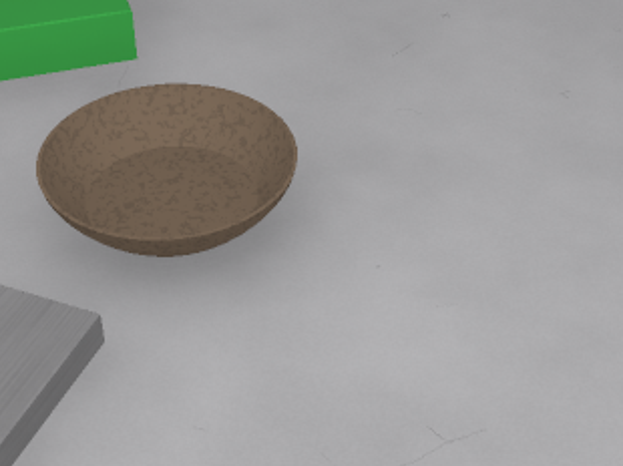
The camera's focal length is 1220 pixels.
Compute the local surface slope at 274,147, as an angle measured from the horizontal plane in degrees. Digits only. 56
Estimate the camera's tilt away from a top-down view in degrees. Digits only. 50
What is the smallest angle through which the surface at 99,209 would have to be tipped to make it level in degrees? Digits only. 0
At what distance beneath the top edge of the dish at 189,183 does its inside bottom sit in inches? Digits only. 0.5
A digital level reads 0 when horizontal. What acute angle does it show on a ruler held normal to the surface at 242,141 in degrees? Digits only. 42
